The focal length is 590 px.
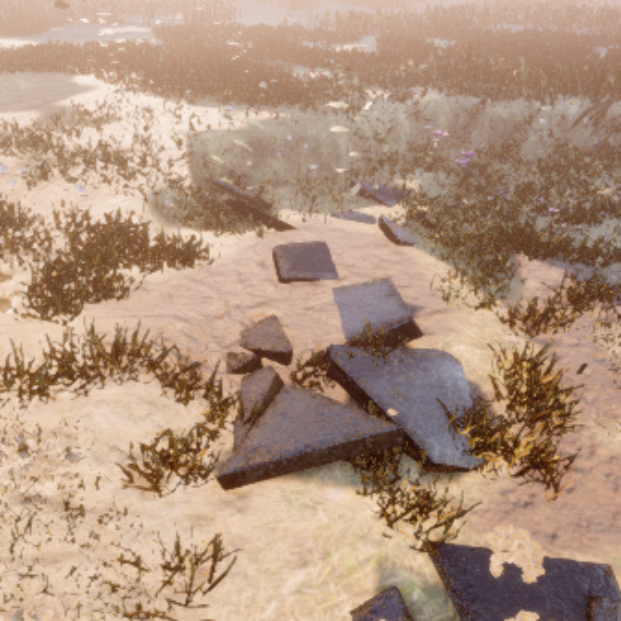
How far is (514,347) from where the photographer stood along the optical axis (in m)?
8.36

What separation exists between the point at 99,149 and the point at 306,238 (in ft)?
17.6

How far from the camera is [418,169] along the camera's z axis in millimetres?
15968

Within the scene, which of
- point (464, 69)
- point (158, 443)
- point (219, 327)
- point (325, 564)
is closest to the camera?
point (325, 564)

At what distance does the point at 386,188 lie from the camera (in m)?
14.2

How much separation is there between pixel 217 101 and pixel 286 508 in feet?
44.8

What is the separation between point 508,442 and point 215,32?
1122 inches

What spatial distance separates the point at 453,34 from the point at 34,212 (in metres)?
25.6

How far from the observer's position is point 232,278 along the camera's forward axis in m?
10.3

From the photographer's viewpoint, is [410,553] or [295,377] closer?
[410,553]

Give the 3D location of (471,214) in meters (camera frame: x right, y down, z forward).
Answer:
(3.31, -1.88, 12.35)

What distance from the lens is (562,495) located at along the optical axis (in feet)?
19.0

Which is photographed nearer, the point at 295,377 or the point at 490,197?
the point at 295,377

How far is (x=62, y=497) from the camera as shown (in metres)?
5.63

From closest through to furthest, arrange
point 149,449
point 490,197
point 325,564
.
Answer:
point 325,564 → point 149,449 → point 490,197

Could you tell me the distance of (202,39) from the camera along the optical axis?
27223 millimetres

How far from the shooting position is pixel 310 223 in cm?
1260

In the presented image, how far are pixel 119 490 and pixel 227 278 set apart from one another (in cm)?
502

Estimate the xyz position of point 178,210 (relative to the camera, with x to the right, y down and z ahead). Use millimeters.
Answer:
(-2598, -1900, 12675)

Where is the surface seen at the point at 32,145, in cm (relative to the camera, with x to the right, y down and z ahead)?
(-619, -355, 1470)

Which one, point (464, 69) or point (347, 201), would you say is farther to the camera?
point (464, 69)

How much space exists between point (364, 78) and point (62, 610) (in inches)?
739

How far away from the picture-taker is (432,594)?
4.80 meters
